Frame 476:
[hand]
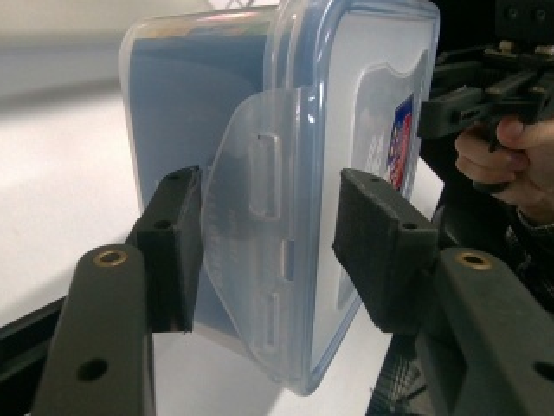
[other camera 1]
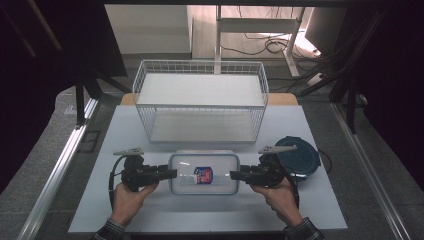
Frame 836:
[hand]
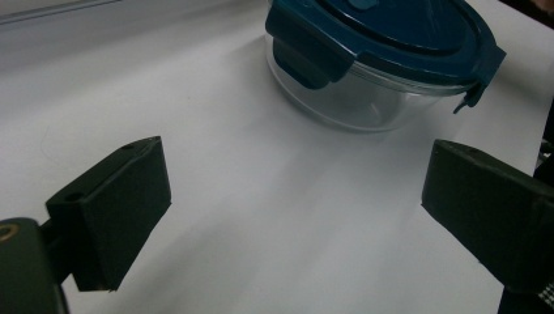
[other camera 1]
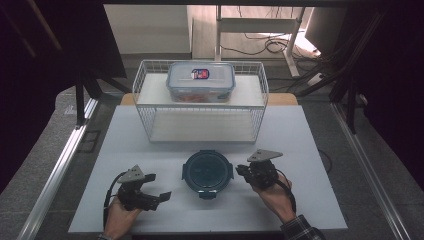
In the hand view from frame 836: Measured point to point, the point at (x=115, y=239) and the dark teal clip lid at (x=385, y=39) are 5.4 inches apart.
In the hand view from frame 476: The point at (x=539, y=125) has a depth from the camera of 10.3 inches.
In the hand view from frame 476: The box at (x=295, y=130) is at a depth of 4.0 inches.
